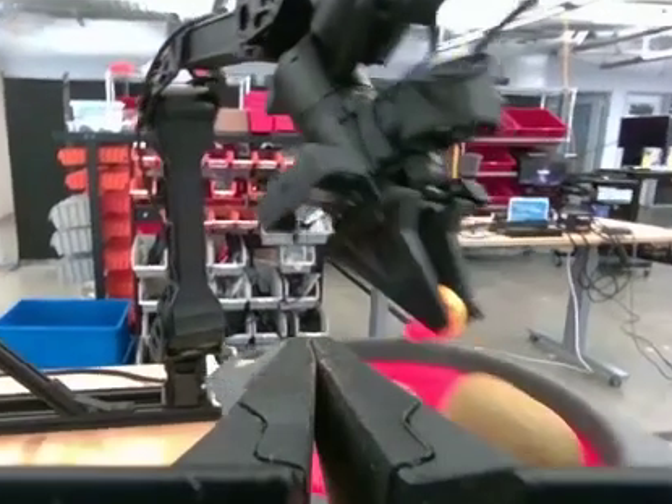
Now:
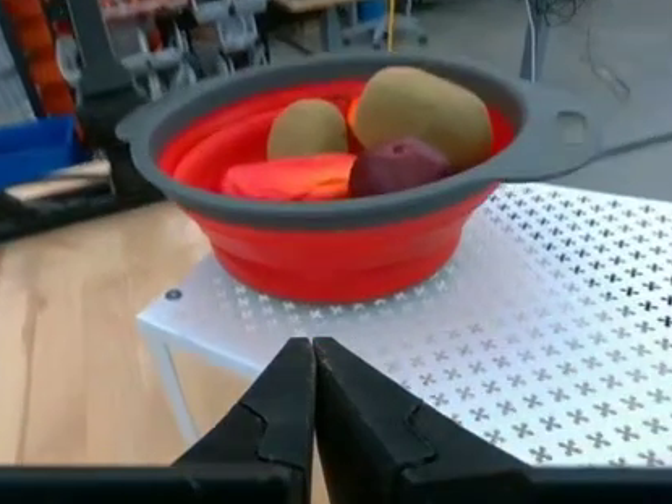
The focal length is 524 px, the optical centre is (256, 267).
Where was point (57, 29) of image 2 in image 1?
[139, 228]
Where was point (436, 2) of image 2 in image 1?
[480, 257]
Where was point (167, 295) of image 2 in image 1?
out of view
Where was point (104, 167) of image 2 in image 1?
[159, 373]
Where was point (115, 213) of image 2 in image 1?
[160, 424]
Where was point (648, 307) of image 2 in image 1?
out of view
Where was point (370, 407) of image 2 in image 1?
on the gripper
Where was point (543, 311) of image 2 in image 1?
out of view
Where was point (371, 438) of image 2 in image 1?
on the gripper
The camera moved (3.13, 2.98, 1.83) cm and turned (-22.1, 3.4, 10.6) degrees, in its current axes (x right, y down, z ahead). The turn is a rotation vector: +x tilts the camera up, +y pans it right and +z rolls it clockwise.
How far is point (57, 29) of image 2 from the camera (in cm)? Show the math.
Match in image 1: (139, 228)
Lens distortion: small
With the camera's turn undone = (139, 228) rotated by (22.1, -3.4, -10.6) degrees = (65, 36)
Disparity in x = 65 - 57 = 8 px, too small to triangulate
Depth ≈ 214.3 cm
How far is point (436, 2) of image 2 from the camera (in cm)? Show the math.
Match in image 1: (480, 257)
Lens distortion: small
With the camera's turn undone = (480, 257) rotated by (22.1, -3.4, -10.6) degrees = (439, 3)
Disparity in x = 439 - 436 = 3 px, too small to triangulate
Depth ≈ 480.8 cm
